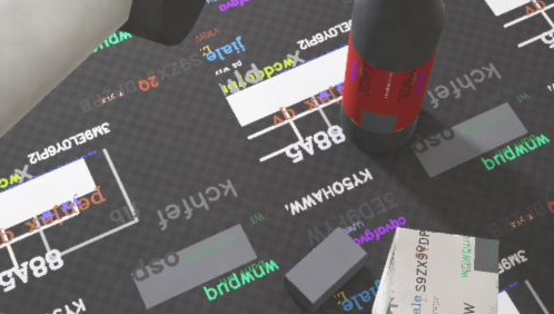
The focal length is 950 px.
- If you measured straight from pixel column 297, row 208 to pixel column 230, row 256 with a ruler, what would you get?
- 7.9 centimeters
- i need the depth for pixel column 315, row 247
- 88.4 centimeters
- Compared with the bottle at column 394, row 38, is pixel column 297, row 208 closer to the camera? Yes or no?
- no
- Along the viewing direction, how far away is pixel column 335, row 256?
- 84.7 centimeters
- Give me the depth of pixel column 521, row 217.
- 89.8 centimeters
